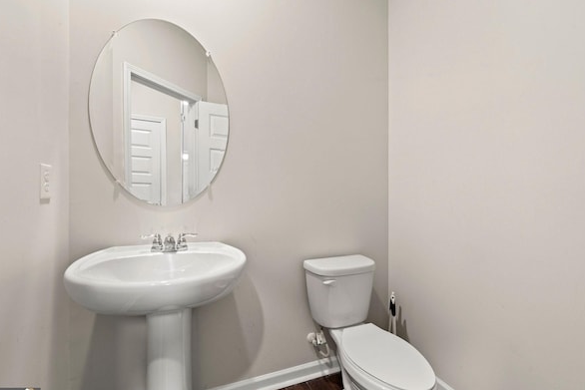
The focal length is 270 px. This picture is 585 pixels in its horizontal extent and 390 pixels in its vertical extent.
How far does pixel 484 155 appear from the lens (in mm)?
1144

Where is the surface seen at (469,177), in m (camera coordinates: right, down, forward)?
(0.81, -0.08, 1.21)

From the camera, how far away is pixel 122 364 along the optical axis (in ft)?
3.76

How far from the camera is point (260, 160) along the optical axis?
4.55 feet

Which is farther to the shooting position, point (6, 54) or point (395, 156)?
point (395, 156)

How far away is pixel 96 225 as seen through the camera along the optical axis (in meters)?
1.13

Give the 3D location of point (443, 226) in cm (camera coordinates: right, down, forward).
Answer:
(76, 16, 133)

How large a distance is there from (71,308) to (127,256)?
13.7 inches

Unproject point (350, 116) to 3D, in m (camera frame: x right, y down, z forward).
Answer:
(0.35, -0.47, 1.60)

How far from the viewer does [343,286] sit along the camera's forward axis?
1.36m

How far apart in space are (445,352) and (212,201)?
1376 millimetres

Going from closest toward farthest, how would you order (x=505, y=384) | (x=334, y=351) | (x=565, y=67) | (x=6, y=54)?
(x=6, y=54), (x=565, y=67), (x=505, y=384), (x=334, y=351)

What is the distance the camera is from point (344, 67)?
5.18 ft

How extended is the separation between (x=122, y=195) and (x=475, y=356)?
171 cm

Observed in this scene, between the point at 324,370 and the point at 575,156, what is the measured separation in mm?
1505

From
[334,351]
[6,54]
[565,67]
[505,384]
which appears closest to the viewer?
[6,54]

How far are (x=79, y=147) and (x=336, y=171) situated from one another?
48.3 inches

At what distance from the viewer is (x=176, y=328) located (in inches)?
38.5

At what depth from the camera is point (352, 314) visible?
1382mm

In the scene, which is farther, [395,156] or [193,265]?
[395,156]

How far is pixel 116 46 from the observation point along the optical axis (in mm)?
1152

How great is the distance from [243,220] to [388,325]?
1158mm

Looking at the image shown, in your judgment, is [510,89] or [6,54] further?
[510,89]
